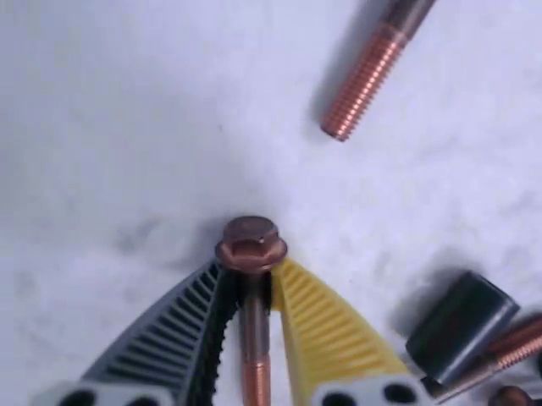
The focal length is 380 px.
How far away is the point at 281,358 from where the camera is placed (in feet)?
0.431

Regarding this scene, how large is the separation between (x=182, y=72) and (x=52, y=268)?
2.82 inches

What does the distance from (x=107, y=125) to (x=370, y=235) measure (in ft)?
0.269

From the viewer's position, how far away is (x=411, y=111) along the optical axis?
10.5cm

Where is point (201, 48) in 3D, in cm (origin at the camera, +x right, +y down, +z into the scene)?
(-1.8, -4.0, 9.9)

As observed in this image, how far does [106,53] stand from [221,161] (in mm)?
40

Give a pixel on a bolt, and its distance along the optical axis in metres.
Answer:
[251, 254], 0.108 metres

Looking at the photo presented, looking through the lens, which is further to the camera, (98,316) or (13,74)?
(98,316)

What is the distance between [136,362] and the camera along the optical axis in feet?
0.272

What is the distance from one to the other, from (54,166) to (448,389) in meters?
0.141

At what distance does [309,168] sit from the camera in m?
0.110

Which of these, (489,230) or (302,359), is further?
(489,230)

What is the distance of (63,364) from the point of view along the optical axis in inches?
5.05

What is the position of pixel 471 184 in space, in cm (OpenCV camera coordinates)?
(5.8, -0.5, 11.3)

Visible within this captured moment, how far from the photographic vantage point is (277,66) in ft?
0.330

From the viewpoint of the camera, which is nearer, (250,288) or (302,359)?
(302,359)

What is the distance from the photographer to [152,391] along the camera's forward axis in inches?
2.88

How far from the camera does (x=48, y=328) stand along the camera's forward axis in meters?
0.124
